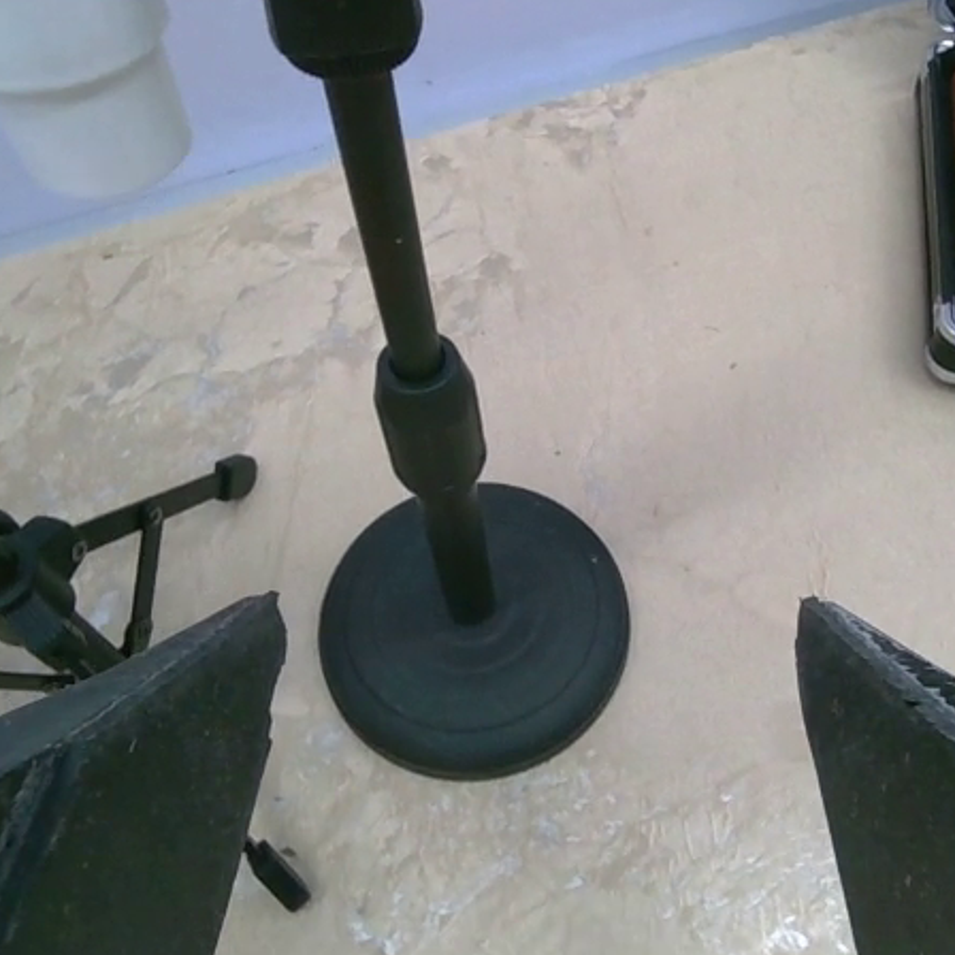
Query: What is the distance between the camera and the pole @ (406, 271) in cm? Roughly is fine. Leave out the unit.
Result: 18
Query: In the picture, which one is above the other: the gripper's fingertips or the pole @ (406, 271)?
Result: the pole @ (406, 271)
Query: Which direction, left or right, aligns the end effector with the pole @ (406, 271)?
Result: left
